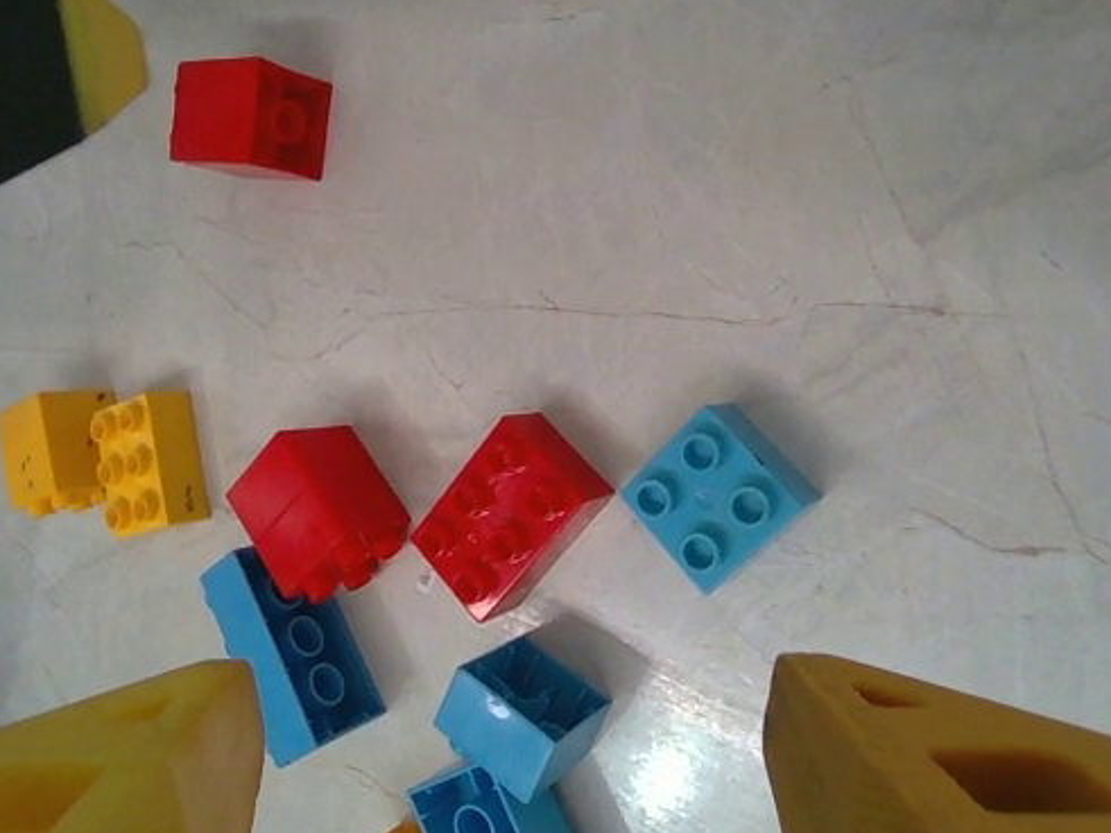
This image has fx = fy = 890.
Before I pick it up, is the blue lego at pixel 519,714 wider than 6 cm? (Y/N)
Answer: N
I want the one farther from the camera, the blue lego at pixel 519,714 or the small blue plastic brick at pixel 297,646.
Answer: the small blue plastic brick
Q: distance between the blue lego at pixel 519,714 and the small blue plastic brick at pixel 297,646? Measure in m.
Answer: 0.088 m
